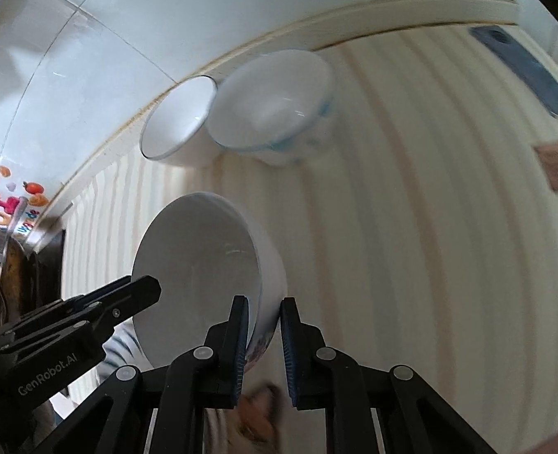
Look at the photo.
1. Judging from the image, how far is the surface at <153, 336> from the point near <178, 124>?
roughly 24.4 cm
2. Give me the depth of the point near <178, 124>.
roughly 27.5 cm
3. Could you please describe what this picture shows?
A black gripper is at a white bowl or cup tilted on its side above a pale striped surface, with two more white vessels near a tiled wall behind it.
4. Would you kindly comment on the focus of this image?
The image is somewhat soft, though the main objects are still easy to make out.
